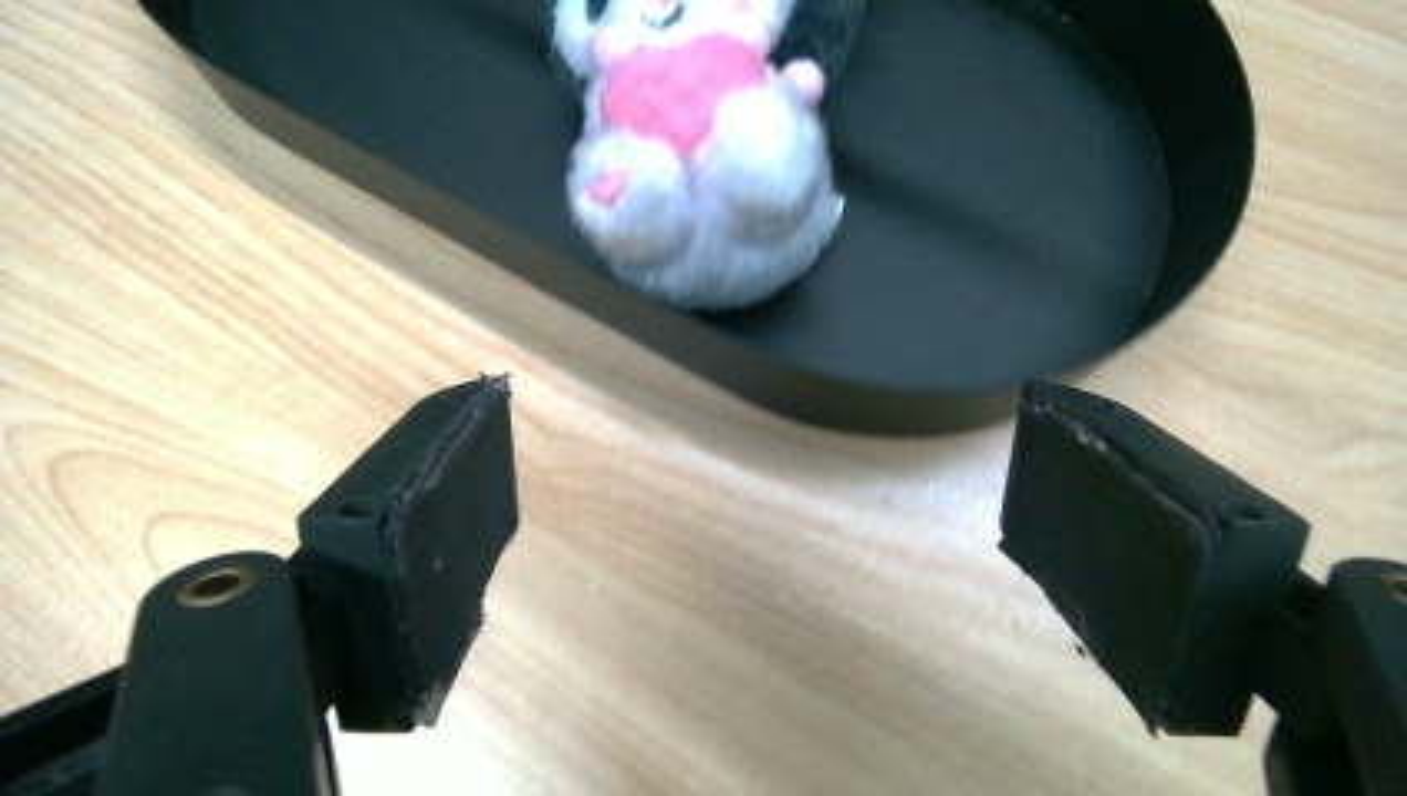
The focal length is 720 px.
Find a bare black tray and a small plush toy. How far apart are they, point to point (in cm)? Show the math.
Bare black tray: pixel (1043, 127), depth ≈ 19.0 cm
Small plush toy: pixel (705, 200), depth ≈ 13.6 cm
Difference in the image plane ≈ 9.7 cm
Depth difference = 19.0 − 13.6 = 5.4 cm
Straight-line distance = √(difference in the image plane² + depth difference²) = √(9.7² + 5.4²) = 11.1 cm
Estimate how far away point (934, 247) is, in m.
0.178
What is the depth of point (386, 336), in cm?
17.5
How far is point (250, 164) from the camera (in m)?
0.194
